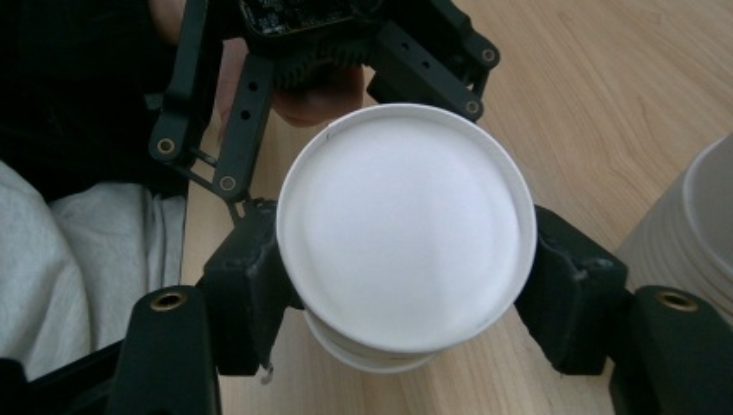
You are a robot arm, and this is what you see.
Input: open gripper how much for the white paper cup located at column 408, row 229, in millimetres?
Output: 55 mm
